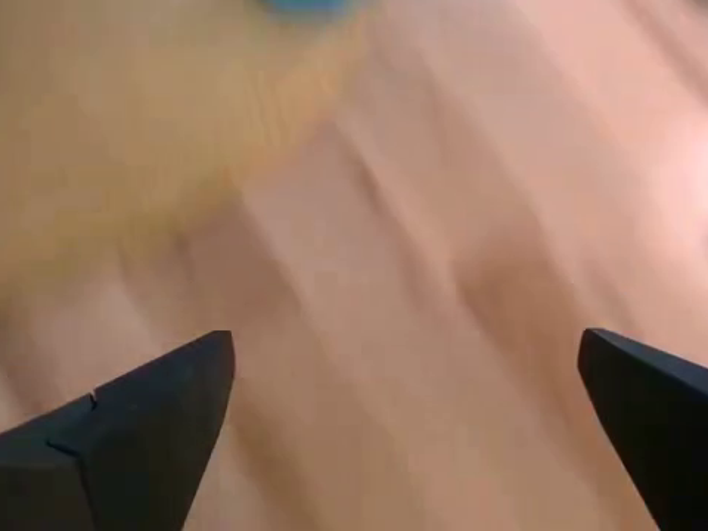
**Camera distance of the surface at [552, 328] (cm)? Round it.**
17

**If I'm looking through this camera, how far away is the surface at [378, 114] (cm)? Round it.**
18

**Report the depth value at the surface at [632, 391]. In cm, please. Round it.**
9

